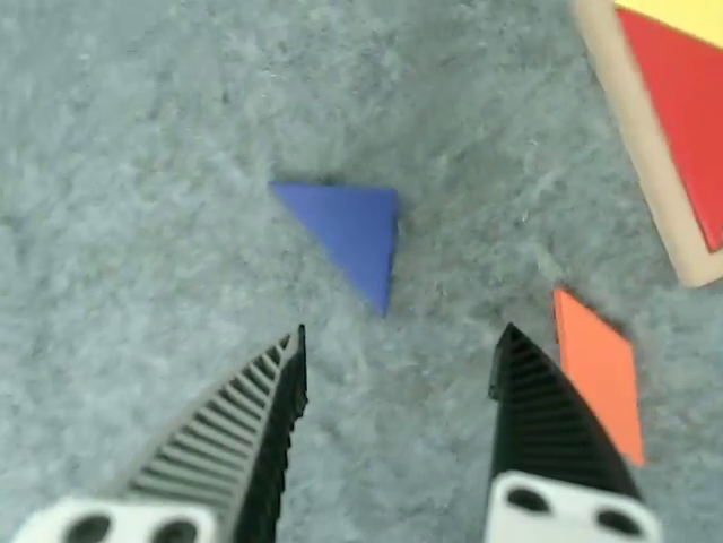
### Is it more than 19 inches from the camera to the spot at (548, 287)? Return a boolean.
False

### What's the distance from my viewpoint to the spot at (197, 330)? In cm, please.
Approx. 20.1 centimeters

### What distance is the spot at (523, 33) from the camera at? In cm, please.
Approx. 19.5 centimeters

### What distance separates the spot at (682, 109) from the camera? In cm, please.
Approx. 18.7 centimeters

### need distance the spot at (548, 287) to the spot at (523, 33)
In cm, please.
Approx. 9.8 centimeters

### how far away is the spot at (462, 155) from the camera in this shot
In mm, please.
Approx. 198 millimeters

